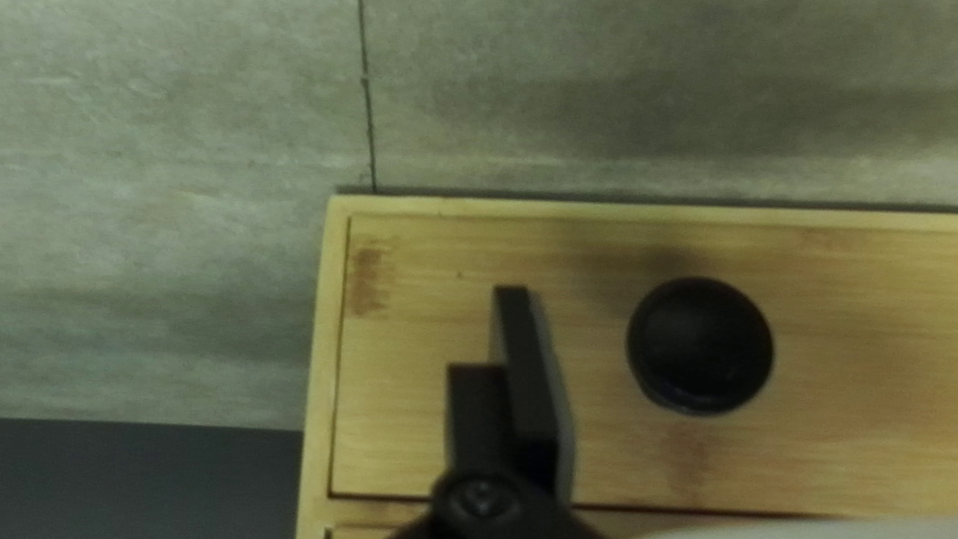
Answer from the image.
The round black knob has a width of 3.0 centimetres.
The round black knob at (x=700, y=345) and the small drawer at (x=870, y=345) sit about 5.1 centimetres from each other.
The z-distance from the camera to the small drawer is 22.5 centimetres.
